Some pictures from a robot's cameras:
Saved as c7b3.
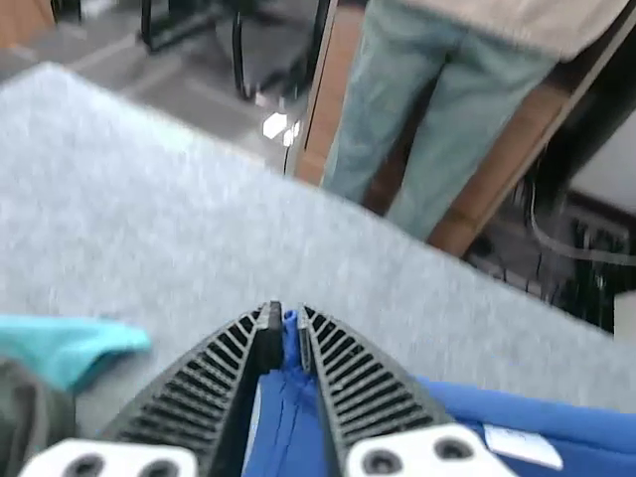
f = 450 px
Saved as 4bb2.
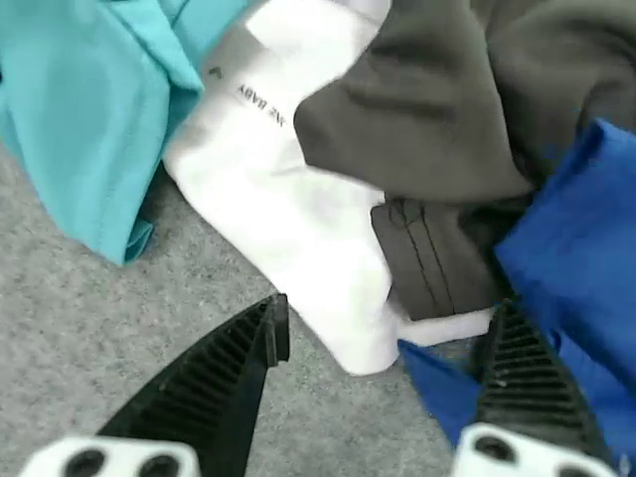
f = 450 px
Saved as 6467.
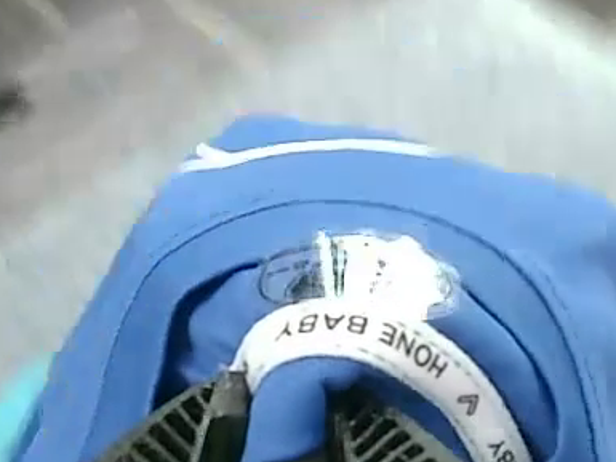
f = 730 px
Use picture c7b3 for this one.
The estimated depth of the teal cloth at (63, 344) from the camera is 10.8 inches.
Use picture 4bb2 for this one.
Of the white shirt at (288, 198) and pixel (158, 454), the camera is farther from the white shirt at (288, 198).
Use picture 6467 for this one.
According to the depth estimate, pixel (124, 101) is 56.1 inches from the camera.
